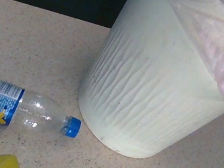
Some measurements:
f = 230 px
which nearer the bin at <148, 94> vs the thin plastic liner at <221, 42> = the thin plastic liner
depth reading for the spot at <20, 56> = 453 millimeters
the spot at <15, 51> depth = 455 millimeters
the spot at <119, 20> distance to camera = 340 millimeters
